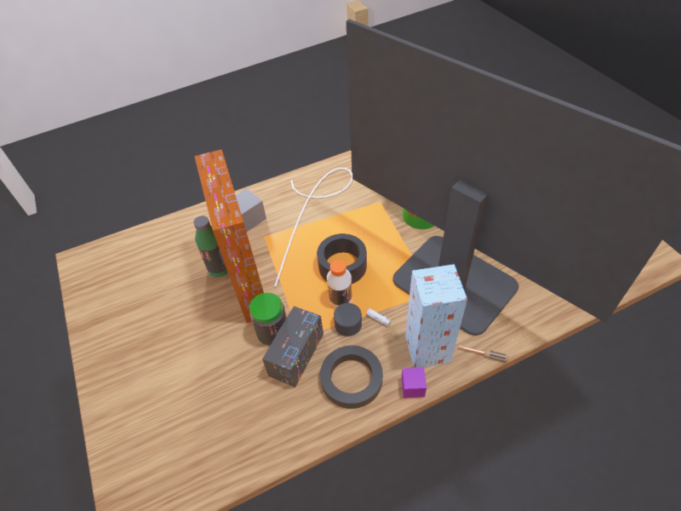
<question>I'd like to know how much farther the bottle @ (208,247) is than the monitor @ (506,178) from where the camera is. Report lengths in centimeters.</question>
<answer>Around 23.8 centimetres.</answer>
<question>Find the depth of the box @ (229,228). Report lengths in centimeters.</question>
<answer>Around 81.6 centimetres.</answer>
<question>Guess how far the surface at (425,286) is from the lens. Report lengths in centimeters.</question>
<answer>Around 80.5 centimetres.</answer>
